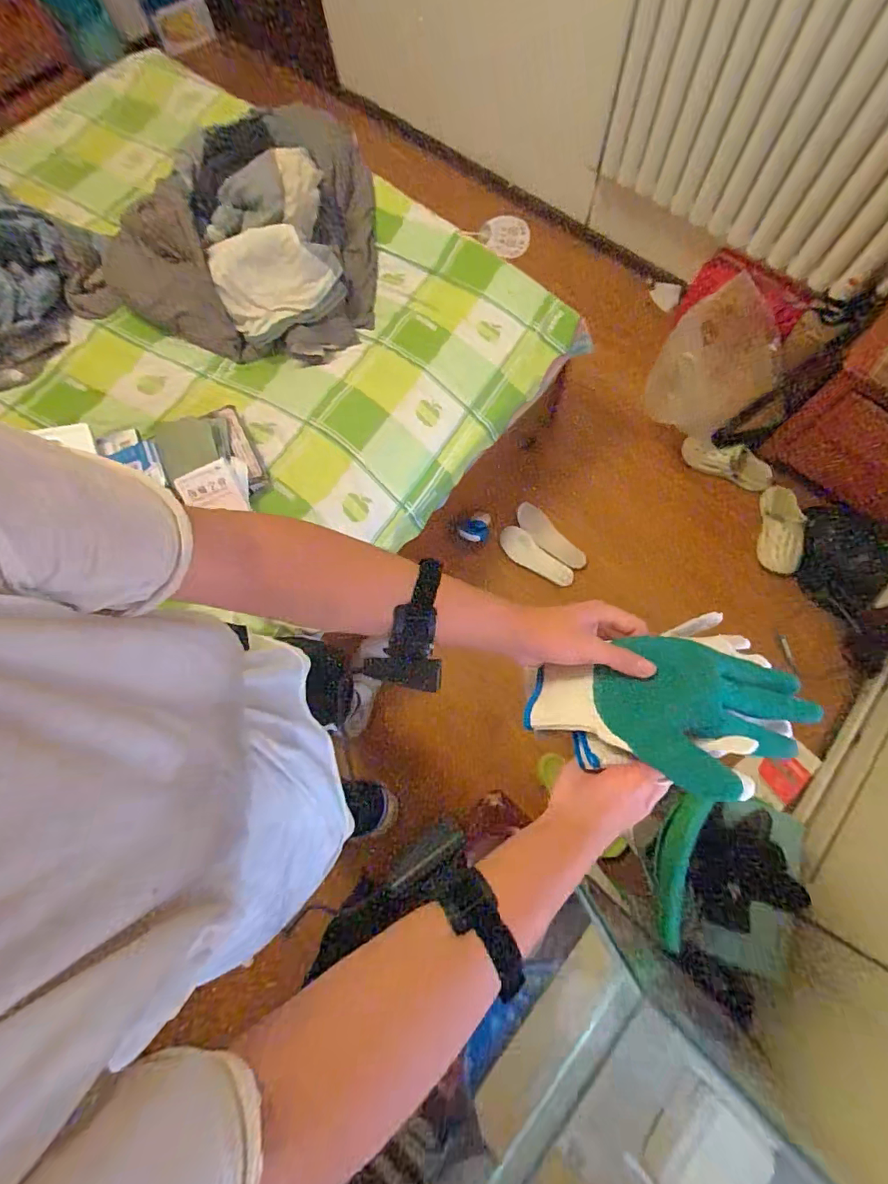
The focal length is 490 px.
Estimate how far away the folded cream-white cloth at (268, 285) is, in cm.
114.2
